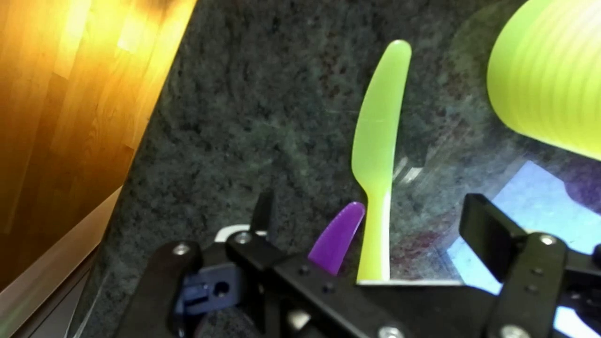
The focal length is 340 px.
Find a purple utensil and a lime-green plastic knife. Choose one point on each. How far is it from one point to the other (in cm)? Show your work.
Purple utensil: pixel (330, 247), depth: about 21.1 cm
Lime-green plastic knife: pixel (372, 162), depth: about 18.9 cm
Difference in the image plane: about 5.5 cm
Depth difference = 21.1 - 18.9 = 2.2 cm
Distance = sqrt(difference in the image plane^2 + depth difference^2) = sqrt(5.5^2 + 2.2^2) = 5.9 cm
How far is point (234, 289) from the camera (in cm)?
11.6
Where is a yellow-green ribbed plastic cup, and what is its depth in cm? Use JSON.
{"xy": [543, 80], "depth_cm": 13.6}
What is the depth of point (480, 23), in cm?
16.2
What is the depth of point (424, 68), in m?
0.170
